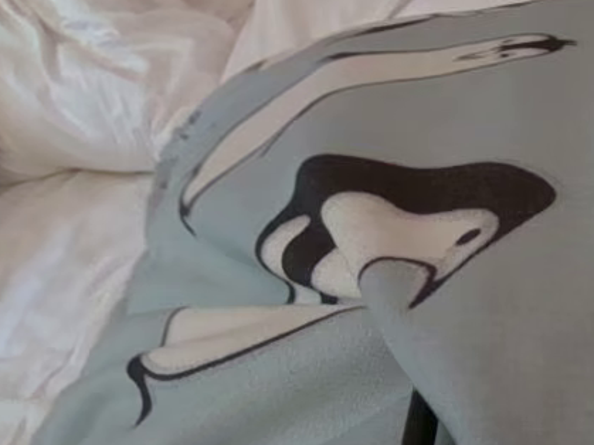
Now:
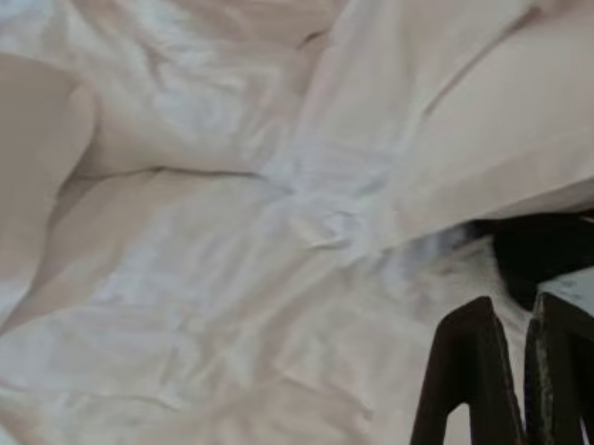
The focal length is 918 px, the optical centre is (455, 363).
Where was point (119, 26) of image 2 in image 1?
[17, 2]
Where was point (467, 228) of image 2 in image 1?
hidden
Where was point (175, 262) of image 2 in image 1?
[57, 297]
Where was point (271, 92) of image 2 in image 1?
[179, 73]
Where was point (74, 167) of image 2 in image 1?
out of view
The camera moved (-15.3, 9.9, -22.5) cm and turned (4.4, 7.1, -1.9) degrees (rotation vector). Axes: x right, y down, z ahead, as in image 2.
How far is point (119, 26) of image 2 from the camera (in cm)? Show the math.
Match in image 1: (17, 2)
Lens distortion: small
Without the rotation = (17, 2) rotated by (-4.4, -7.1, 1.9) degrees = (-105, 43)
Disparity in x = -105 - 119 = -224 px
Pixels from centre = -105 - 455 = -560 px
Depth = (focal length * move right - pixels from centre * move ahead) / disparity = (918 * (-15.3) - (-560) * (-22.5)) / (-224) = (-14045.4 - 12600) / (-224) = -26645.4 / (-224) = 119.0 cm
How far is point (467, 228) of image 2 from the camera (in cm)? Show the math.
Match in image 1: hidden, so can't triangulate
Estimated depth ~ 104.0 cm
